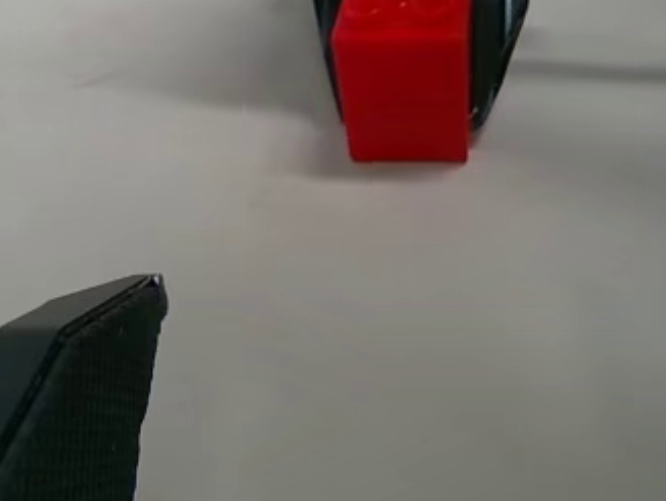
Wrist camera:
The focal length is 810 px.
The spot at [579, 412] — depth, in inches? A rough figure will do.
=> Around 6in.
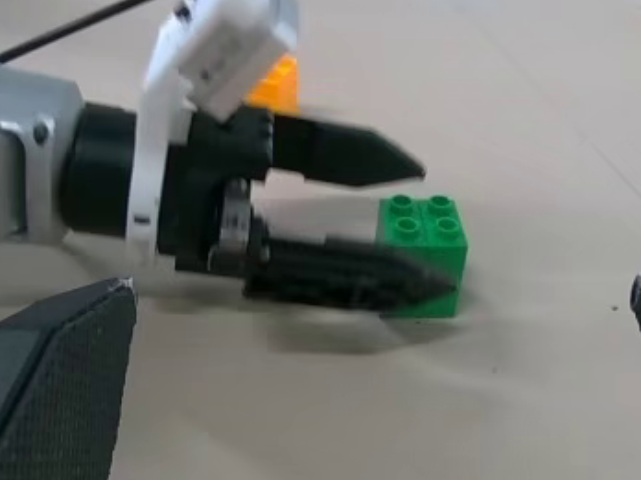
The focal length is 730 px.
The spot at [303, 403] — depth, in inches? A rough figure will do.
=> Around 10in.
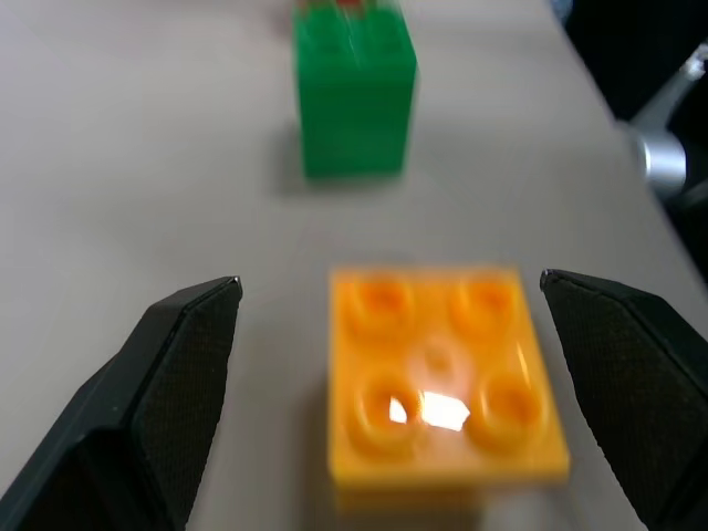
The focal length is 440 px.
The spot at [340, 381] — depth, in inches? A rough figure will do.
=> Around 3in.
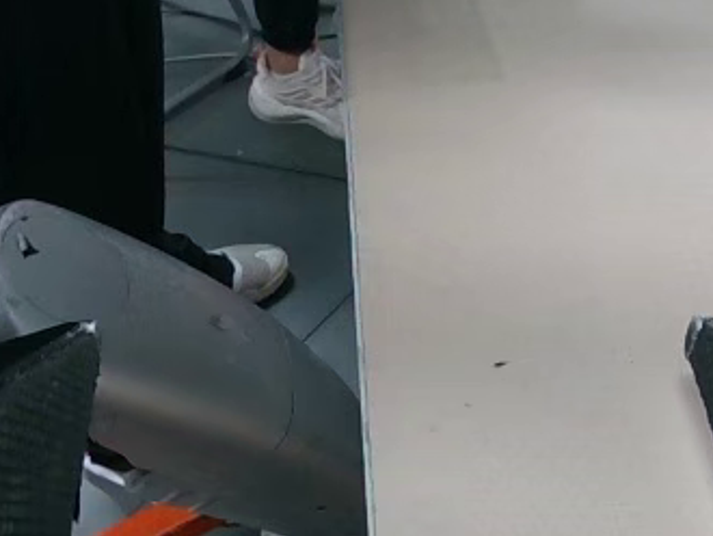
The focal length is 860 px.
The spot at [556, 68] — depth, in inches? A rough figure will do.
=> Around 6in.
